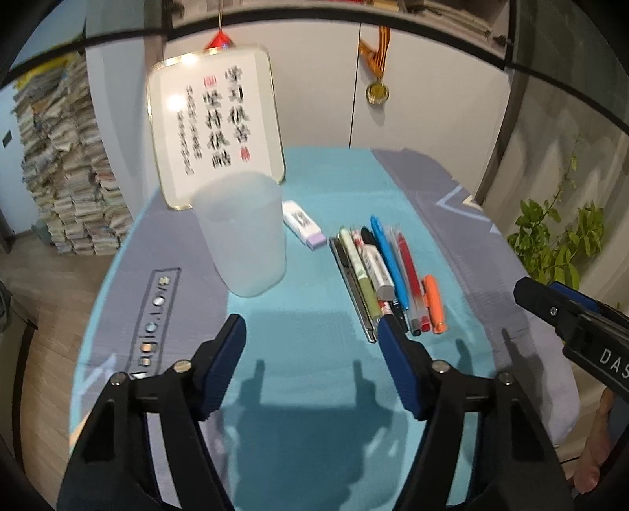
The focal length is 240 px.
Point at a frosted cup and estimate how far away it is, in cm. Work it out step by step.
Location: (239, 208)
Edge pixels: (208, 247), (282, 217)
Size in the image = √((282 - 208)² + (247 - 217)²) = 80 px
Real size ≈ 6.5 cm
Depth = focal length · real size / size in the image = 240 · 6.5 / 80 = 19.5 cm
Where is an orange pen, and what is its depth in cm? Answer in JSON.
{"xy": [435, 307], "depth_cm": 21.1}
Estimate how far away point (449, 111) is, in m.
0.549
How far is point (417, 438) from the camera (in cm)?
13.6
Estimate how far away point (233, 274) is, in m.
0.201
